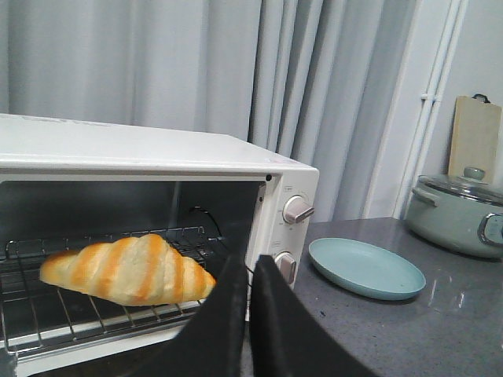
required jaw opening for the bread at pixel 127,269: 63mm
the bread at pixel 127,269 distance from viewpoint: 338mm
